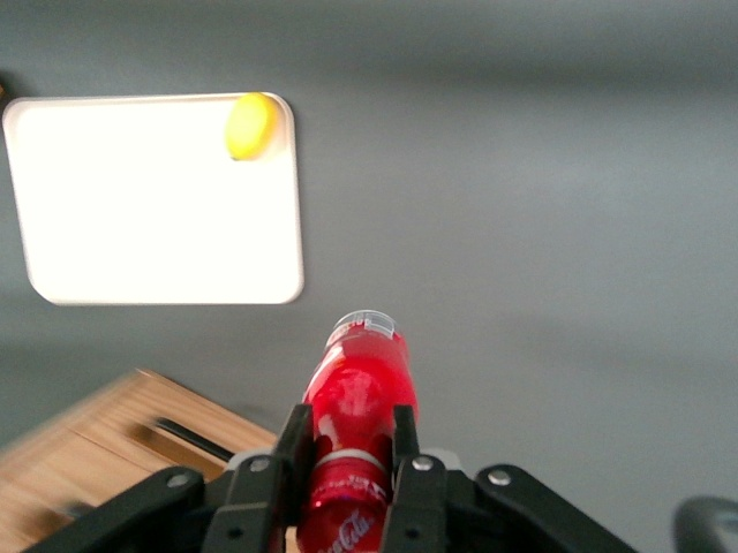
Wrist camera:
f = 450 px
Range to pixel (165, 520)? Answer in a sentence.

The depth is 0.097 m.

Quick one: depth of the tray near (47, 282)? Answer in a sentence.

It's roughly 0.602 m from the lens.

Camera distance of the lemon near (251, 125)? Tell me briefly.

Somewhere near 0.502 m.

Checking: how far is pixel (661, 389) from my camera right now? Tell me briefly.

Around 0.584 m.

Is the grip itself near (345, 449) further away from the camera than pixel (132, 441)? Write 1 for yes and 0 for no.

0

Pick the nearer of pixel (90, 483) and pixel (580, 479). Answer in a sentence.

Pretty sure it's pixel (90, 483).

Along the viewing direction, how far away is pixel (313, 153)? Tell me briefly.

0.548 m from the camera.

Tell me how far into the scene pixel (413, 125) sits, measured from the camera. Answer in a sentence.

It's about 0.534 m away.

